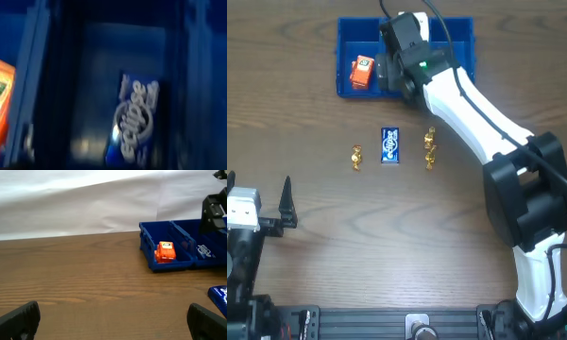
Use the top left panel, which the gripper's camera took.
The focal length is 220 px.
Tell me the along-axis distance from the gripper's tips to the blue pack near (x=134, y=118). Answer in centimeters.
about 7.7 cm
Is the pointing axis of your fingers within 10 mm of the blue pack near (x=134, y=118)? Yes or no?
no
